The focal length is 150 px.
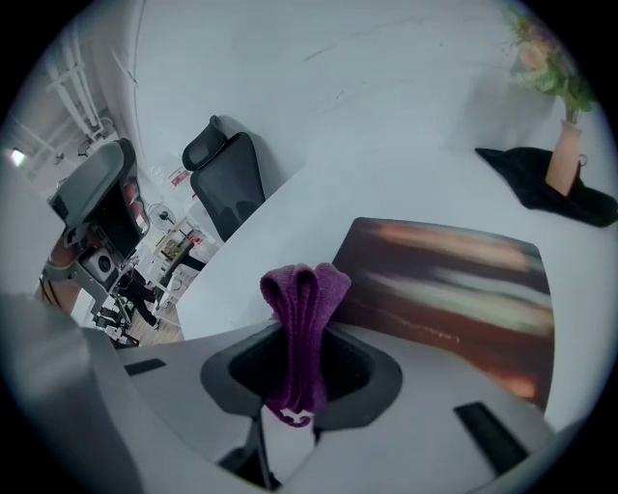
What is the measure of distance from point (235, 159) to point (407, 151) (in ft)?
2.135

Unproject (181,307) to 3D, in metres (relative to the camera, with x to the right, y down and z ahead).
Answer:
(-0.271, 0.127, 0.242)

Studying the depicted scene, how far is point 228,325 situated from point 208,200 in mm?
828

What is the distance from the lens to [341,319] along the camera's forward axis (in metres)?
0.120

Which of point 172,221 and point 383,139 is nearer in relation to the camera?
point 383,139

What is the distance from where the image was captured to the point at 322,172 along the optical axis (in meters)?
0.393

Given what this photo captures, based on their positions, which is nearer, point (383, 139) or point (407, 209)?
point (407, 209)

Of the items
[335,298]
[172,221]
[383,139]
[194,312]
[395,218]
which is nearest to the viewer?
[335,298]

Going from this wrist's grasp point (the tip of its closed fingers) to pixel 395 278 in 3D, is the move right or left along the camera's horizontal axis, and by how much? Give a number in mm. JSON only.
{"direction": "right", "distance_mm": 89}

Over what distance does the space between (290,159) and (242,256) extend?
0.461 m

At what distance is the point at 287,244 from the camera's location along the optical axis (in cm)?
22.9

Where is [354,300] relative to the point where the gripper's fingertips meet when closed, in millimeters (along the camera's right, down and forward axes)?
(51, -5, 20)

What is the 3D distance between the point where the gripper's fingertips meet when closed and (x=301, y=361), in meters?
0.033

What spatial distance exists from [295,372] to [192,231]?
3.947 m

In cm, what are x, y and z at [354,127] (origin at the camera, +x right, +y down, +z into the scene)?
(13.4, -34.1, 33.2)

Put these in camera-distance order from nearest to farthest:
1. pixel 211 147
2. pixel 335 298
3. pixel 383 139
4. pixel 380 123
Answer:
pixel 335 298
pixel 380 123
pixel 383 139
pixel 211 147

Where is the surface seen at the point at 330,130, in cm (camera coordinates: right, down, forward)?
(7.1, -36.0, 37.2)

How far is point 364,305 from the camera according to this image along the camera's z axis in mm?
120

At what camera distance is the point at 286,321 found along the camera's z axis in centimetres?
9.3

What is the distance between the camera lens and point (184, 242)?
3.054 m

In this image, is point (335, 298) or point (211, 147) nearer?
point (335, 298)

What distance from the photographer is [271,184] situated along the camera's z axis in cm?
68.6

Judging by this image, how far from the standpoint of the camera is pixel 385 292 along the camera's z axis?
0.388ft

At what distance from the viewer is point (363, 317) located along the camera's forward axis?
0.113 meters

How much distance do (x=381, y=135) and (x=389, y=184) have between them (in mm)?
219

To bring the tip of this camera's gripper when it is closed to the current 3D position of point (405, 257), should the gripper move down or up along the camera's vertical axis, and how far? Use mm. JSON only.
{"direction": "up", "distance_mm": 44}

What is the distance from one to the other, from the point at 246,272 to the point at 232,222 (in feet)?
2.161
